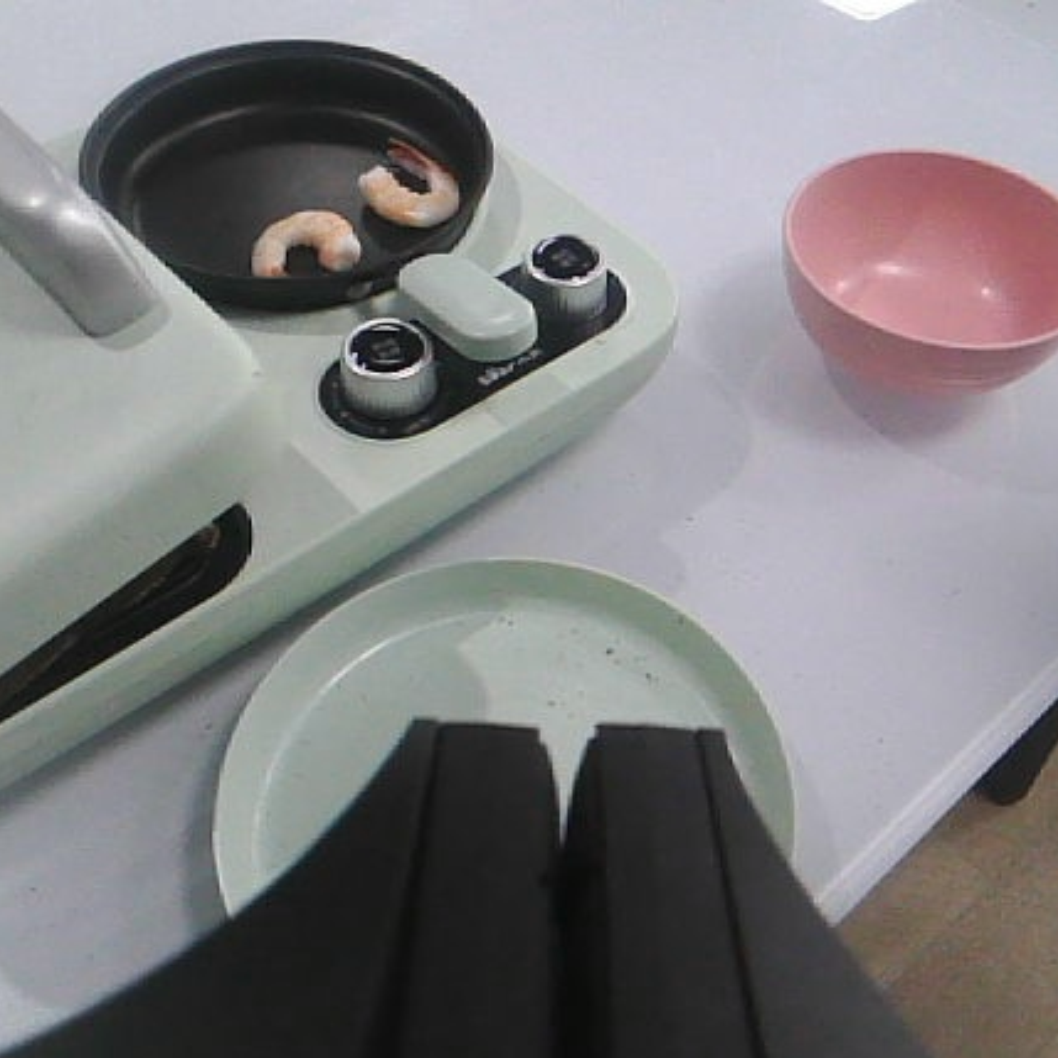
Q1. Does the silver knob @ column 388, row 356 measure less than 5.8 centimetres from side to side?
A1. Yep

